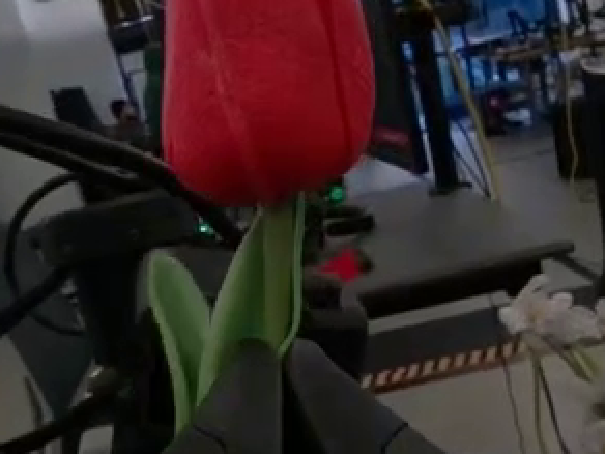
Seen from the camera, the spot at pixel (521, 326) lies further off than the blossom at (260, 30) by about 24 centimeters.
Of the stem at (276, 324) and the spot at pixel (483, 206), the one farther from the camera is the spot at pixel (483, 206).
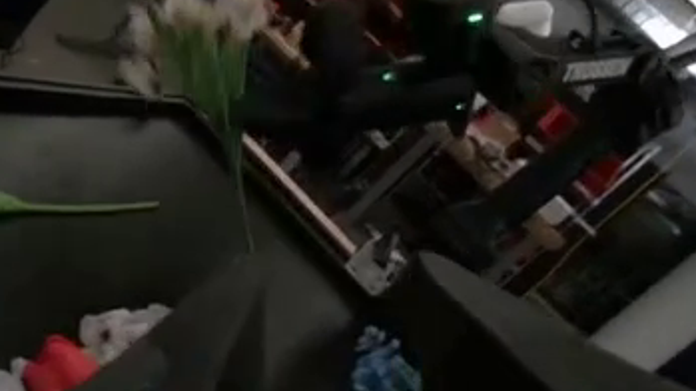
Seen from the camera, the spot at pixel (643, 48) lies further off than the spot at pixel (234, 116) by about 16 centimeters.
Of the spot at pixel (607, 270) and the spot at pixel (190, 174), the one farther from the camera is the spot at pixel (607, 270).
